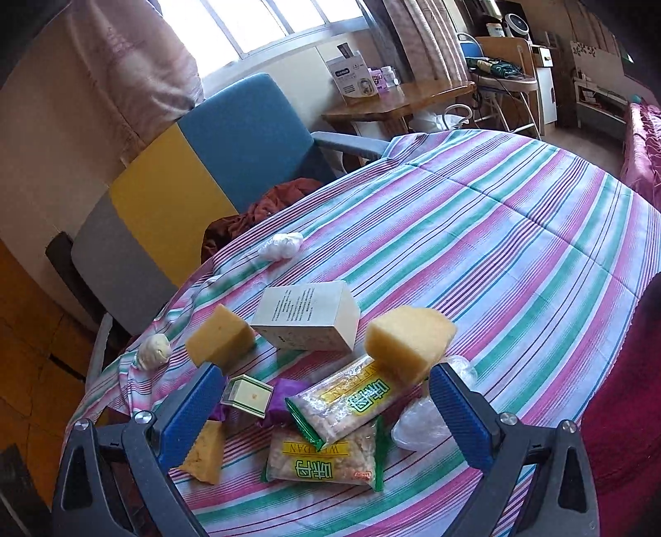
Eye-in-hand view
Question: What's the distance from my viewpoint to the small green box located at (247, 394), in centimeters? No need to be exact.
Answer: 20 centimeters

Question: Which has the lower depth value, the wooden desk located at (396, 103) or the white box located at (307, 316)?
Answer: the white box

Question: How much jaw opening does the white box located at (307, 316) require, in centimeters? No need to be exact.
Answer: 7 centimeters

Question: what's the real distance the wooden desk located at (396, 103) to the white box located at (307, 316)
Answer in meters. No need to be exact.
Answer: 0.84 meters

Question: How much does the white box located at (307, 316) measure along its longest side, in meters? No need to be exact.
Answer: 0.11 meters

